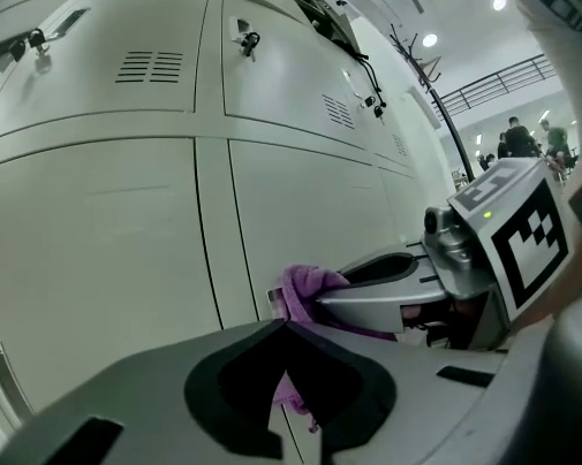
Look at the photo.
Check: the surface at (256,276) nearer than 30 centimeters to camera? Yes.
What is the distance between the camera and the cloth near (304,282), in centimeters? 13.7 centimeters.
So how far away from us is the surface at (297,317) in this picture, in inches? 5.0 inches.
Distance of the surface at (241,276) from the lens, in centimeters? 13.9 centimeters.
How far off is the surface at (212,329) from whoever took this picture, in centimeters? 11.8 centimeters.
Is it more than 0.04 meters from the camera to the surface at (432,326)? Yes.
